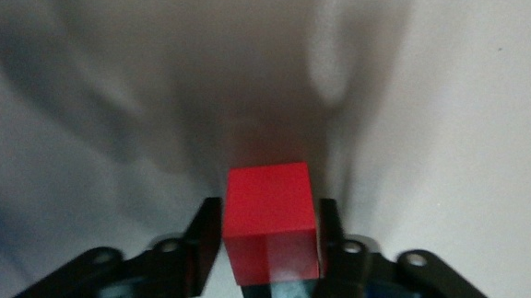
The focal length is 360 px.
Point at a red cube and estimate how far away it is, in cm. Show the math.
Pixel: (269, 219)
Opposite edges: (263, 166), (274, 282)
Size in the image = sqrt((274 - 263)^2 + (282 - 166)^2) = 117 px
True size: about 4.6 cm
Distance = focal length * true size / size in the image = 360 * 4.6 / 117 = 14.2 cm
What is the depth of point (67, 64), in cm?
12.4
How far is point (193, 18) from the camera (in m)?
0.12
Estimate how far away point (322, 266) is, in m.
0.14
